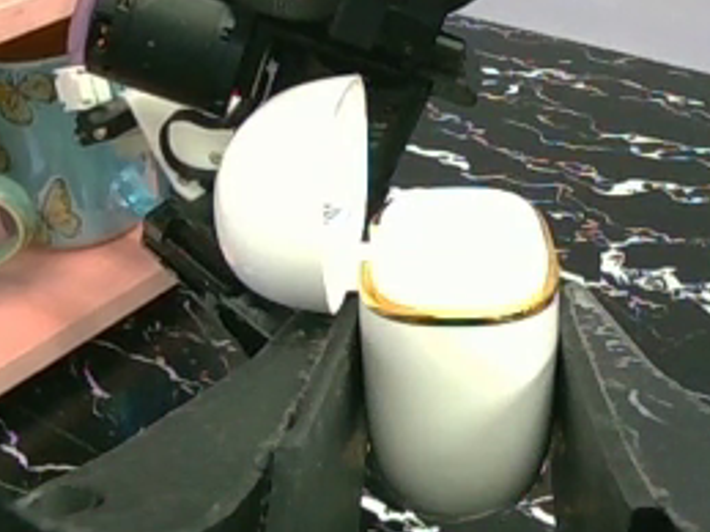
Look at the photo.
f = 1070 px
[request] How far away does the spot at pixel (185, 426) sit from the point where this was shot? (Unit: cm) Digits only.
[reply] 9.6
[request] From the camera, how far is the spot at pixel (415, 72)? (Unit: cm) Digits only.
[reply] 37.0
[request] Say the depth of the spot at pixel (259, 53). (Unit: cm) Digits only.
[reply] 36.9
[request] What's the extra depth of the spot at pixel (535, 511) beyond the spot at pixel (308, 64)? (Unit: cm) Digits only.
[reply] 9.7
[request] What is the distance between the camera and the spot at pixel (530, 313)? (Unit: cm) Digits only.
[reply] 11.3
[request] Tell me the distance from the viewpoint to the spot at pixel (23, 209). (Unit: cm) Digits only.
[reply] 53.0
